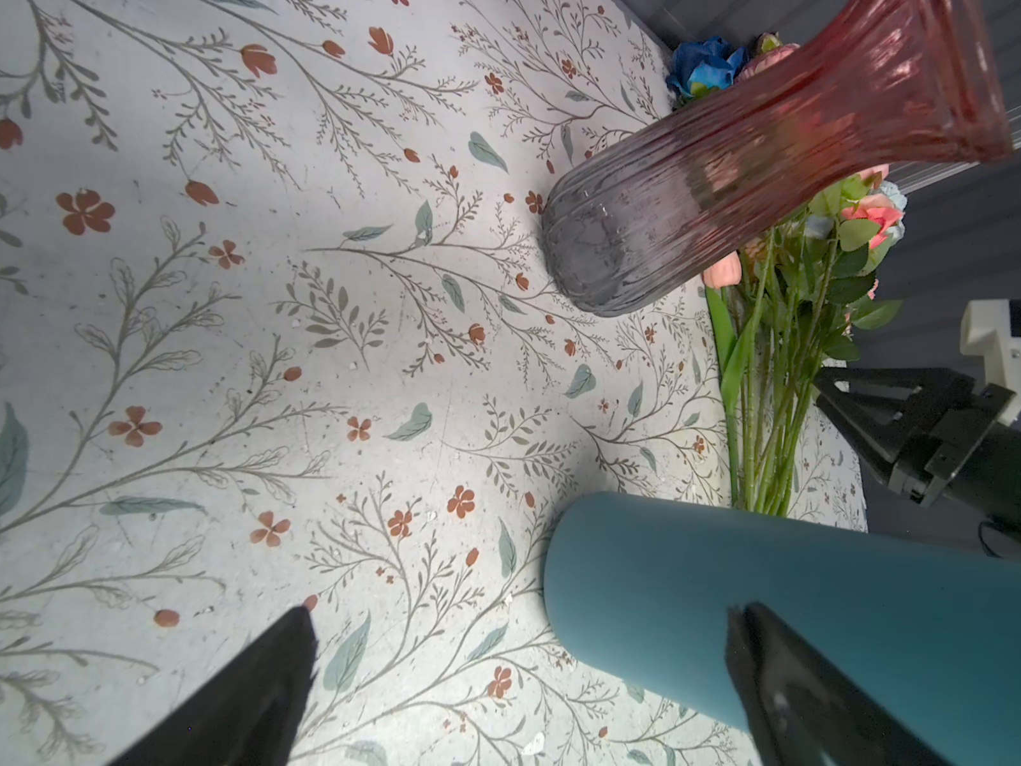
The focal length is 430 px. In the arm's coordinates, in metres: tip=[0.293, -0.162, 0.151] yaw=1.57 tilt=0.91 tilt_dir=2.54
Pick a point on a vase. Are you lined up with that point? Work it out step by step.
Vase: pixel (887, 91)
Where the gripper would land, going straight down: (346, 561)
Gap right in the image: about 0.129 m
Gap up in the image: about 0.166 m
Image right, in the arm's axes = (cos(yaw), sin(yaw)) = (cos(1.57), sin(1.57)) = (0.001, 1.000)
Image up, in the arm's axes = (-sin(yaw), cos(yaw)) = (-1.000, 0.001)
Move = gap right * image right + gap up * image up = 0.129 * (0.001, 1.000) + 0.166 * (-1.000, 0.001) = (-0.166, 0.129) m
New position = tip + move = (0.293, -0.162) + (-0.166, 0.129) = (0.127, -0.033) m
Distance to move = sqrt((-0.166)^2 + 0.129^2) = 0.210 m
Lined up (within 0.02 m)? 0.210 >= 0.02, so no
